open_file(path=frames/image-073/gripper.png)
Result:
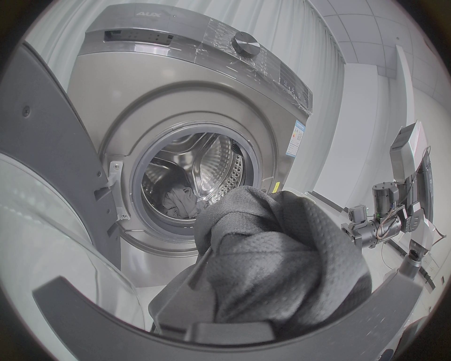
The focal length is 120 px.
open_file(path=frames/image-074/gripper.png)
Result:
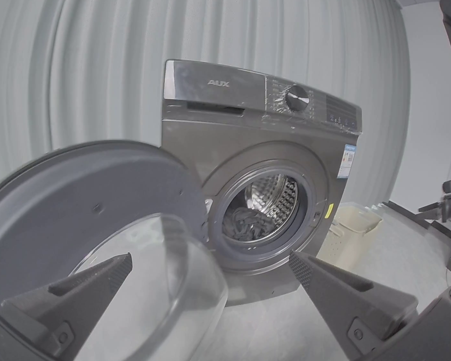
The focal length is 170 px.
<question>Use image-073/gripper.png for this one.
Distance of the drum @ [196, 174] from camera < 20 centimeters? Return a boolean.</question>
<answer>False</answer>
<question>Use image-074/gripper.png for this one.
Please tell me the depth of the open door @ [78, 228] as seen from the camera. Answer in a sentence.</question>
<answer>The open door @ [78, 228] appears at a camera distance of 9.7 centimeters.</answer>
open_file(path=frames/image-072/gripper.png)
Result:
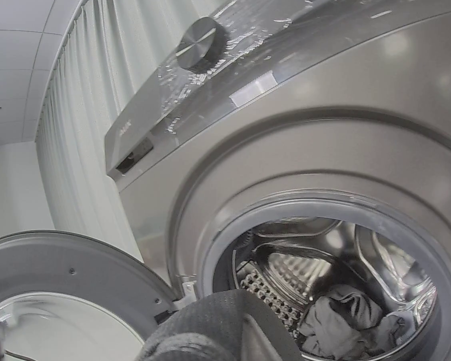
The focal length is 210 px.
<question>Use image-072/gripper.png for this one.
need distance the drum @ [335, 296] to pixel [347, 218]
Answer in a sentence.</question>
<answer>The distance separating the drum @ [335, 296] and pixel [347, 218] is roughly 33.8 centimeters.</answer>
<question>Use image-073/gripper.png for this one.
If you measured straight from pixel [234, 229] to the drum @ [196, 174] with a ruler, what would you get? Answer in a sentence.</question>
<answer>In the real scene, pixel [234, 229] and the drum @ [196, 174] are separated by 49.5 centimeters, point to point.</answer>
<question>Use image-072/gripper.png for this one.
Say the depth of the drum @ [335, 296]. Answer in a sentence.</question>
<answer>The z-distance from the camera to the drum @ [335, 296] is 37.4 centimeters.</answer>
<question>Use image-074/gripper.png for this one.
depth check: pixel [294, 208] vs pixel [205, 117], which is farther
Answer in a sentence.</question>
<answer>Of pixel [294, 208] and pixel [205, 117], the camera is farther from pixel [294, 208].</answer>
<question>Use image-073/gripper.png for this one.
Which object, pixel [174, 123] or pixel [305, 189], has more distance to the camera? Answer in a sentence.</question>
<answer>Between pixel [305, 189] and pixel [174, 123], the one that lies farther from the camera is pixel [305, 189].</answer>
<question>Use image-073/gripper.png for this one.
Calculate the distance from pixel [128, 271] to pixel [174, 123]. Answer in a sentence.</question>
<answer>distance from pixel [128, 271] to pixel [174, 123] is roughly 46.0 centimeters</answer>
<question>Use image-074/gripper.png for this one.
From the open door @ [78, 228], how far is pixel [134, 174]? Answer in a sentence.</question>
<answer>The direct distance between the open door @ [78, 228] and pixel [134, 174] works out to 6.9 centimeters.</answer>
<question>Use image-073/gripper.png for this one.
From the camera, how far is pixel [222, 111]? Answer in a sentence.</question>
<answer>The distance from the camera to pixel [222, 111] is 21.8 centimeters.</answer>
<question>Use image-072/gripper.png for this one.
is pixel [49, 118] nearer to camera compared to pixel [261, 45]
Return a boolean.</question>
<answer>False</answer>
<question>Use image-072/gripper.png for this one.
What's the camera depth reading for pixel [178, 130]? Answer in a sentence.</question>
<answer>The camera sees pixel [178, 130] at a depth of 24.1 centimeters.</answer>
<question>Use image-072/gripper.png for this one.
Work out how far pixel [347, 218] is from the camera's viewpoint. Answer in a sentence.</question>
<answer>From where the picture was taken, pixel [347, 218] is about 15.5 centimeters away.</answer>
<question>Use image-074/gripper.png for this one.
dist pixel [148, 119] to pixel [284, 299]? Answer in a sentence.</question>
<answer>Going straight from pixel [148, 119] to pixel [284, 299] covers 109.3 centimeters.</answer>
